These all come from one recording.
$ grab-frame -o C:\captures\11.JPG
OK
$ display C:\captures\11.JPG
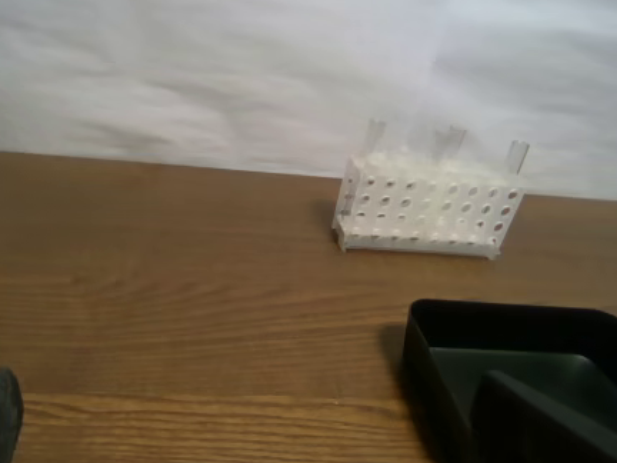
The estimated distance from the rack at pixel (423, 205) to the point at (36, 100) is forty-eight centimetres.
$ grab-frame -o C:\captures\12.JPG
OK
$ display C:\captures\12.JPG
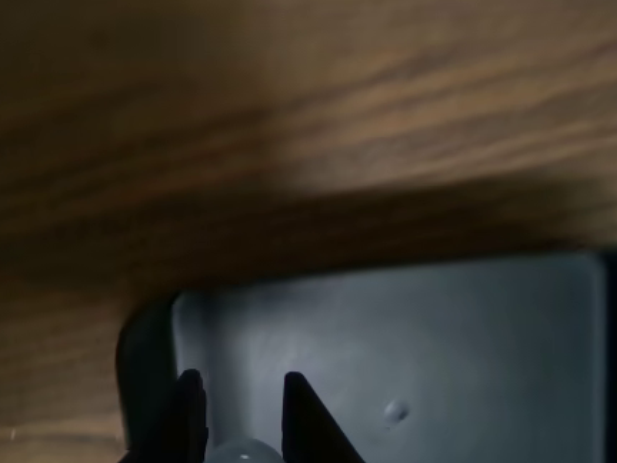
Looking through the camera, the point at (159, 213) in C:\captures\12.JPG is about sixteen centimetres away.
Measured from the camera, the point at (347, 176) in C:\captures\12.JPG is seventeen centimetres away.
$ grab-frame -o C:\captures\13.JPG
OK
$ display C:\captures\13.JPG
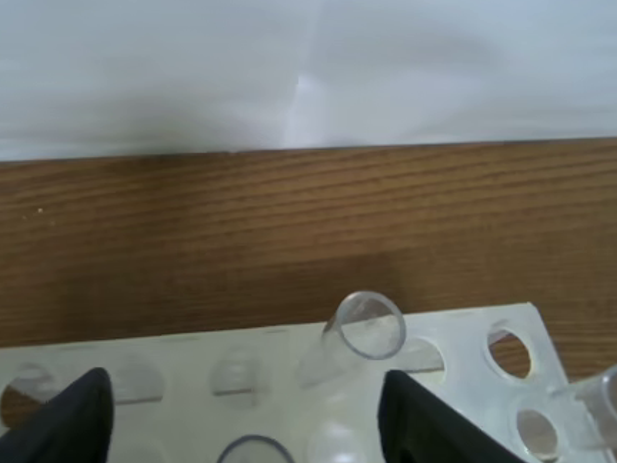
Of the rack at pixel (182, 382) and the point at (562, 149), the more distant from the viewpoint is the point at (562, 149).
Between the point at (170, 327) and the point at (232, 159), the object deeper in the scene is the point at (232, 159).
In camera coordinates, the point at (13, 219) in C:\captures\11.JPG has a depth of forty-three centimetres.
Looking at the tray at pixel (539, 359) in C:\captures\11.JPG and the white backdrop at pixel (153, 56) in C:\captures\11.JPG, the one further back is the white backdrop.
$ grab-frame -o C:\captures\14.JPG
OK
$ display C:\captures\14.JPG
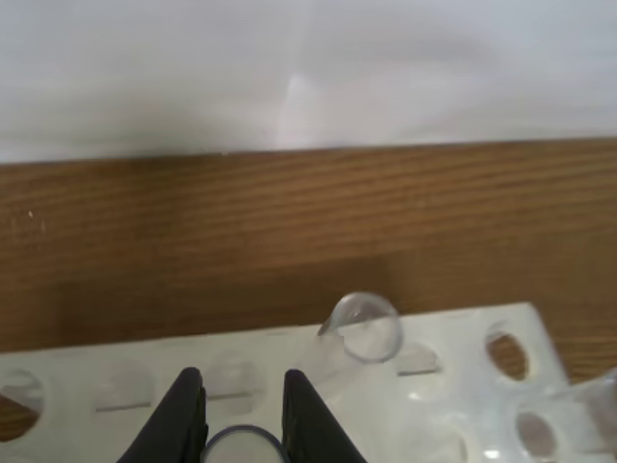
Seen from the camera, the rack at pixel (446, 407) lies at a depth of fifteen centimetres.
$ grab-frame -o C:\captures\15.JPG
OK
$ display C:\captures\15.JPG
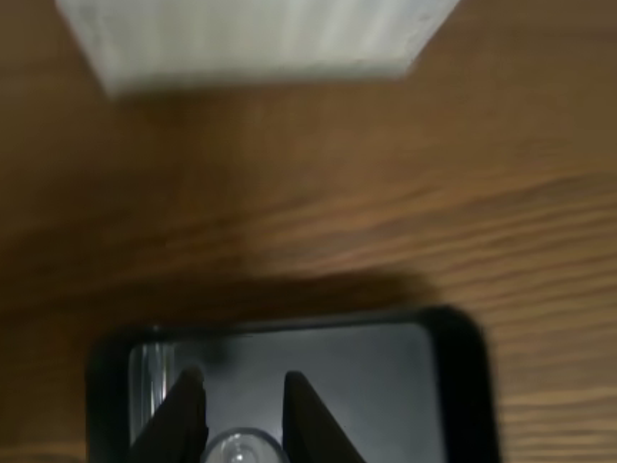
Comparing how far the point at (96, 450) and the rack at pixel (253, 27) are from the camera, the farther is the rack at pixel (253, 27).
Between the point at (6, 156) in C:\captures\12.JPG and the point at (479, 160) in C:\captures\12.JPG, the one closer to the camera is the point at (6, 156) in C:\captures\12.JPG.
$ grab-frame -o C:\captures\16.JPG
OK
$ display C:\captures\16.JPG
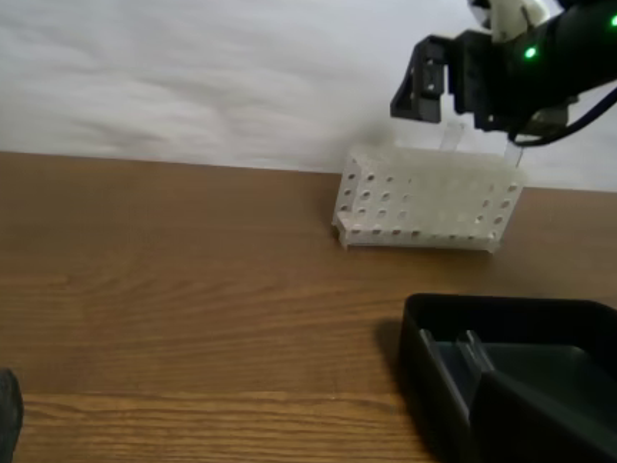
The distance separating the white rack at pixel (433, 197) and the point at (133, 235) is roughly thirty-one centimetres.
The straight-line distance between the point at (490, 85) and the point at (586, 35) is seven centimetres.
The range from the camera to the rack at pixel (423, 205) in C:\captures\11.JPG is fifty centimetres.
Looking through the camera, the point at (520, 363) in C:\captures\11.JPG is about thirty-nine centimetres away.
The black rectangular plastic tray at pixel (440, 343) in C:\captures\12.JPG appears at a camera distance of nineteen centimetres.
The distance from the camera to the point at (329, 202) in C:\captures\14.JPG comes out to twenty-nine centimetres.
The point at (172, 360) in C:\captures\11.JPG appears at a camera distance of thirty-two centimetres.
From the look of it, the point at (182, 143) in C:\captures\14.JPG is twenty-eight centimetres from the camera.
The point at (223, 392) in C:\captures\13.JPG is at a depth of fourteen centimetres.
